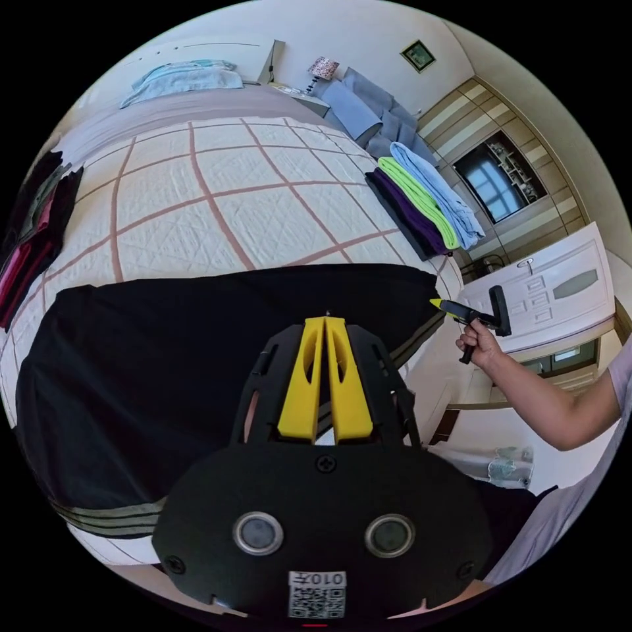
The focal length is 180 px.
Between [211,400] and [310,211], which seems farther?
[310,211]

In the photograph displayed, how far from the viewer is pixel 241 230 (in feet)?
0.857

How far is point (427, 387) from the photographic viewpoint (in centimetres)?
134.5

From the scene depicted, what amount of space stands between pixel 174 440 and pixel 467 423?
5.702ft

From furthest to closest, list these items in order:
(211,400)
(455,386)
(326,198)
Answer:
(455,386) → (326,198) → (211,400)

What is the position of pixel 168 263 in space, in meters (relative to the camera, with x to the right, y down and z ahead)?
(-0.208, -0.080, 0.197)

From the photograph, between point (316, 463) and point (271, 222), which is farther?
point (271, 222)

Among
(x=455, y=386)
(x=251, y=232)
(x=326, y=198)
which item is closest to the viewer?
(x=251, y=232)

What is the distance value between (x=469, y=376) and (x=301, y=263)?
2.523m

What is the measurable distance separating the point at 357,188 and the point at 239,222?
0.397m

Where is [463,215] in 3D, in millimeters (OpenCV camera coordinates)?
(394, -289, 358)

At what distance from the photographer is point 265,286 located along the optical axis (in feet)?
0.794

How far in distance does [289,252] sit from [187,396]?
0.255 metres

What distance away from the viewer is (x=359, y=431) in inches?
2.39

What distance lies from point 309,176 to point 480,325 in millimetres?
536

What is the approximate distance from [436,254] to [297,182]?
1.490 feet

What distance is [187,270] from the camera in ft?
0.684

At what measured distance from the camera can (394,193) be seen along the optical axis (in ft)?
1.529

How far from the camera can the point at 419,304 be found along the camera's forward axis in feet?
1.292

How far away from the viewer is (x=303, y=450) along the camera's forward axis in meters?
0.049

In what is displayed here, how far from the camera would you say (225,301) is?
21.1cm

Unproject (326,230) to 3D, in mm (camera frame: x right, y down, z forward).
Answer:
(14, -183, 345)

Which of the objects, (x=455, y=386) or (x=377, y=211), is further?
(x=455, y=386)
